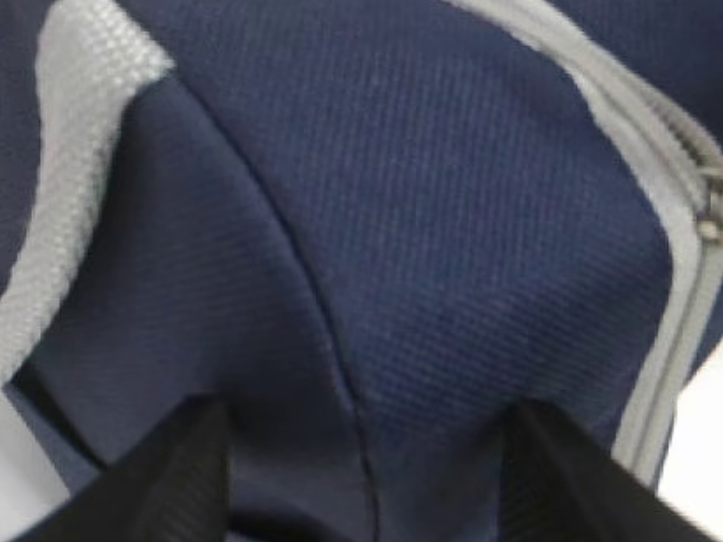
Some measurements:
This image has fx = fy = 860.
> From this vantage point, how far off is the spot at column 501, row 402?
0.112 metres
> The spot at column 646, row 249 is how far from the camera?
0.115 metres
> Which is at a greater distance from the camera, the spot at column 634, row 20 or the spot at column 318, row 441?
The spot at column 634, row 20
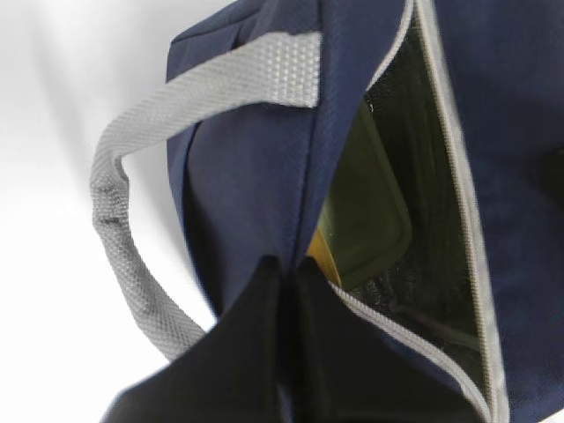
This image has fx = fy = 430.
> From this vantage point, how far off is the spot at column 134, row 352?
0.288 metres
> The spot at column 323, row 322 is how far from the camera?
0.083 metres
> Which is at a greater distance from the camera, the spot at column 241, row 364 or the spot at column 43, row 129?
The spot at column 43, row 129
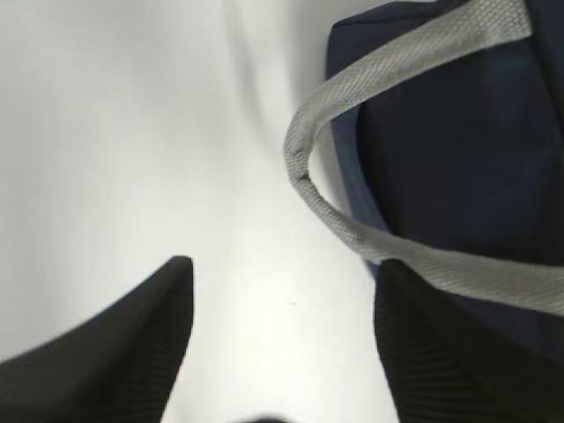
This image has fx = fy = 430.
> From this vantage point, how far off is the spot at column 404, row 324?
0.100 metres
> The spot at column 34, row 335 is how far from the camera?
0.314 metres
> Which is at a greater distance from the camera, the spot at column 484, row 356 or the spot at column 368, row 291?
The spot at column 368, row 291
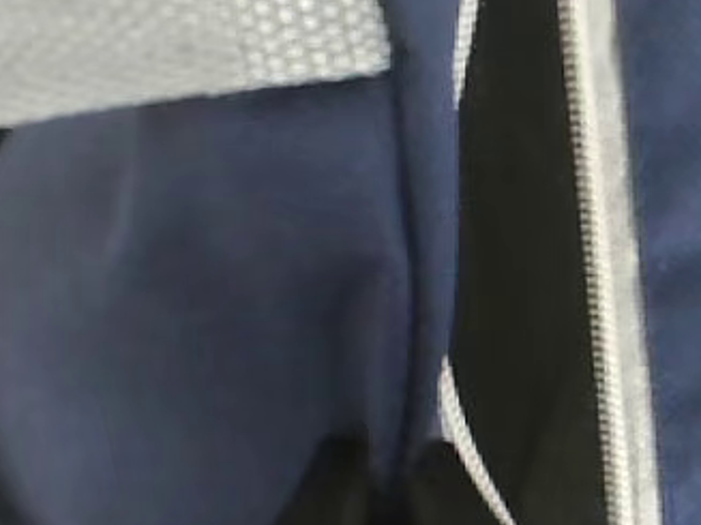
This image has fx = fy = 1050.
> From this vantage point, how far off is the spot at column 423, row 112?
0.108 metres
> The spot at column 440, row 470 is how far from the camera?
0.107 metres
